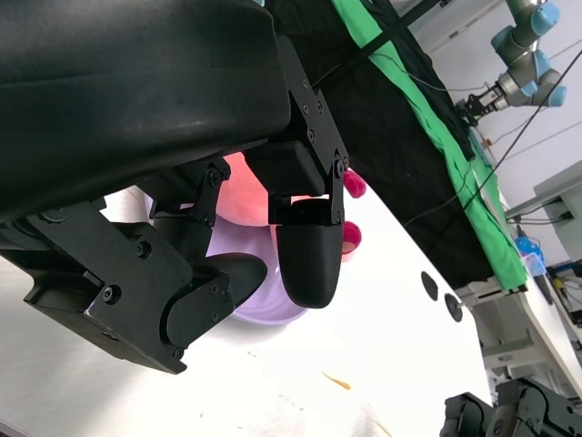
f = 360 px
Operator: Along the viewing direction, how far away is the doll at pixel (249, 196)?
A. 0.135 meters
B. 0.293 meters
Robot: B
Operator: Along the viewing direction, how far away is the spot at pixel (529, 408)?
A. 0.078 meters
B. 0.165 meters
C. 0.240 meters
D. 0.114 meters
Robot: C
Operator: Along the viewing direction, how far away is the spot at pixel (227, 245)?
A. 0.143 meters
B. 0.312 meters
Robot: B
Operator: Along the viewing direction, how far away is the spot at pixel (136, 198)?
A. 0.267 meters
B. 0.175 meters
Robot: A
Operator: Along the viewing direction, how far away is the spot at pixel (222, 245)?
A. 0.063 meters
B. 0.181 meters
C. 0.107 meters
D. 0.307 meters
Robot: D
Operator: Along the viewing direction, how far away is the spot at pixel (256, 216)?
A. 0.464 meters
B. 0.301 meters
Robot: B
